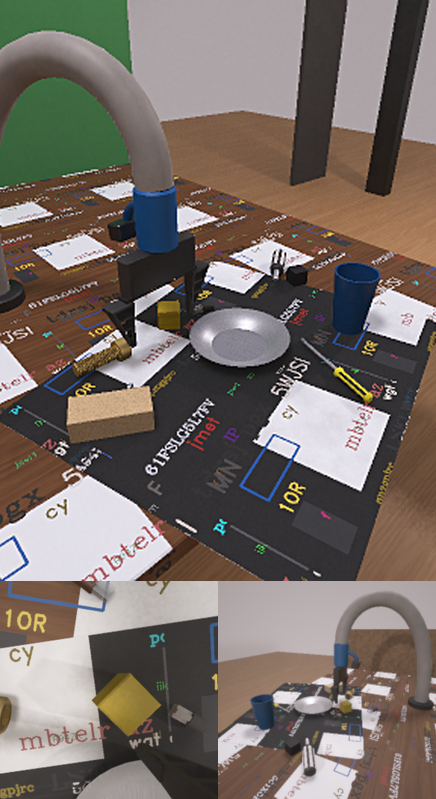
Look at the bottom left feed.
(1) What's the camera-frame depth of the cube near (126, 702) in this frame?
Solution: Around 13.0 cm
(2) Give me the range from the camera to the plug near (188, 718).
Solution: Around 16.7 cm
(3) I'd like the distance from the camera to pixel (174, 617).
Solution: Around 17.0 cm
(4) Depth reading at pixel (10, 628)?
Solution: Around 13.5 cm
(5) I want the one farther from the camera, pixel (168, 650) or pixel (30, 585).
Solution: Pixel (168, 650)
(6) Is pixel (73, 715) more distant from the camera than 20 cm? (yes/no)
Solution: No
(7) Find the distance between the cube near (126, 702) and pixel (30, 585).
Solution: Around 12.4 cm
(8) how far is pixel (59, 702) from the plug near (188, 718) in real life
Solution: Around 11.3 cm
